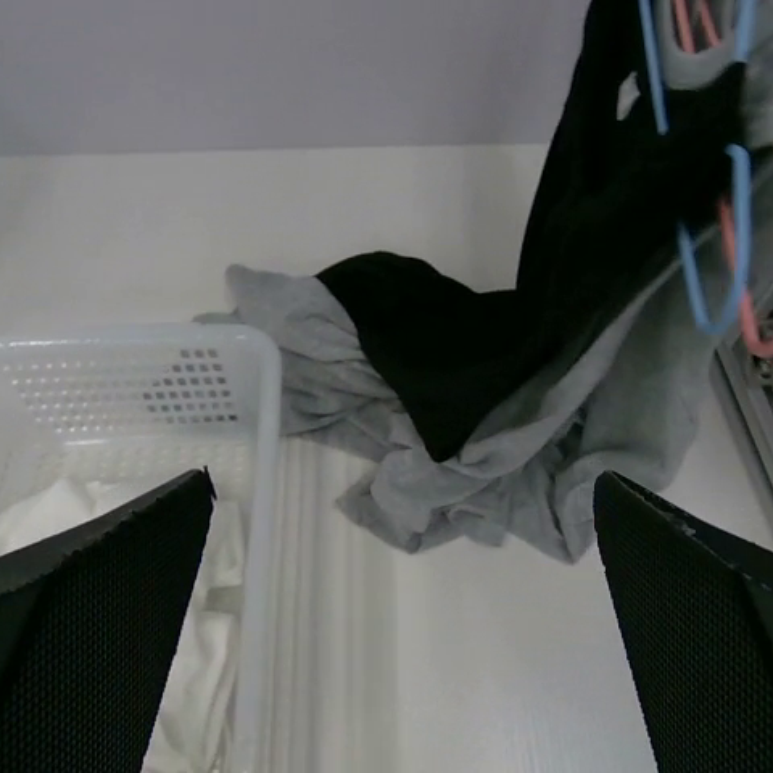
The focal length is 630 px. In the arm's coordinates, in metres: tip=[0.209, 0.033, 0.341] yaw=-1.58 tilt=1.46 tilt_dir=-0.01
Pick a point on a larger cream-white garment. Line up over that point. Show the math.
Larger cream-white garment: pixel (189, 731)
Where the gripper would land: (410, 695)
Error right in the image: about -0.147 m
Error up in the image: about -0.022 m
Image right, in the arm's axes = (cos(yaw), sin(yaw)) = (cos(-1.58), sin(-1.58)) = (-0.009, -1.000)
Image up, in the arm's axes = (-sin(yaw), cos(yaw)) = (1.000, -0.009)
Move = error right * image right + error up * image up = -0.147 * (-0.009, -1.000) + (-0.022) * (1.000, -0.009) = (-0.021, 0.147) m
New position = tip + move = (0.209, 0.033) + (-0.021, 0.147) = (0.188, 0.180) m
Length of the move = sqrt((-0.021)^2 + 0.147^2) = 0.148 m
Already lined up (within 0.02 m)? 0.148 >= 0.02, so no
